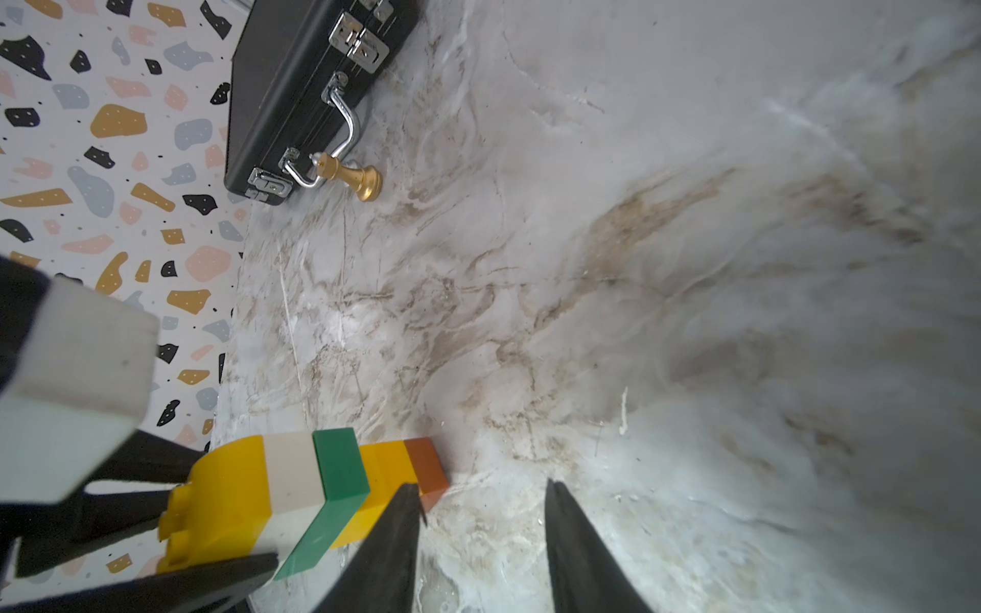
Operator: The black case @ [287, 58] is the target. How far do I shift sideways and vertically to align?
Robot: left: 16.9cm / up: 13.2cm
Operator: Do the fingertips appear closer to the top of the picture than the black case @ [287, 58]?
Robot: no
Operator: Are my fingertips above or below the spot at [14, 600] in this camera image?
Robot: above
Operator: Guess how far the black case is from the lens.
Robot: 29.2cm
